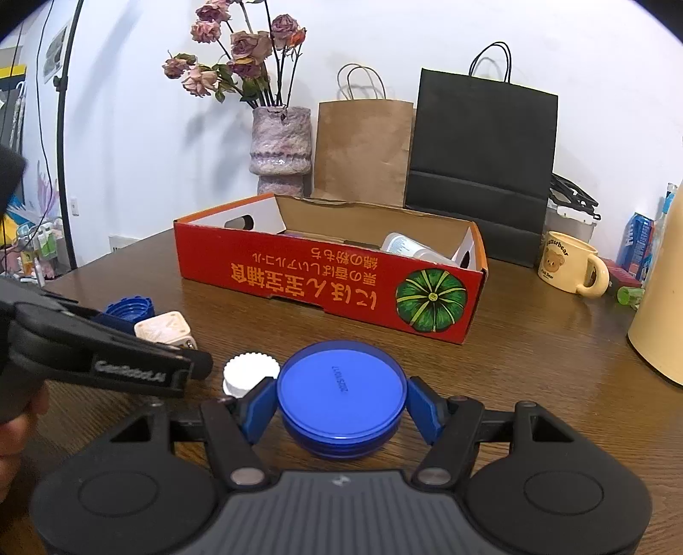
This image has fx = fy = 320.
> How far away from the viewer does point 475,281 sit?
Around 238 millimetres.
> Please give distance of point 567,371 from point 266,91.
Around 675 millimetres.
> Would you say point 369,87 or point 105,204 is farther from the camera?
Point 105,204.
> Camera-to-point 266,91 range?
Around 516 millimetres.
> Distance of point 310,538 from the lens?
Around 40 millimetres.
